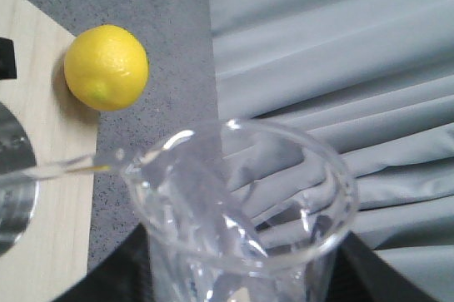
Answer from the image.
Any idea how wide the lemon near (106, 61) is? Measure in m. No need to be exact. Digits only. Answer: 0.06
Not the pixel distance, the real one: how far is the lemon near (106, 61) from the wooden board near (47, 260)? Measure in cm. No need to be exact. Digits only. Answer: 15
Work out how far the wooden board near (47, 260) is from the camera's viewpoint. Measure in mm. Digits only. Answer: 286
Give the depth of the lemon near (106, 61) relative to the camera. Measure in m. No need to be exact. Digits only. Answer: 0.31
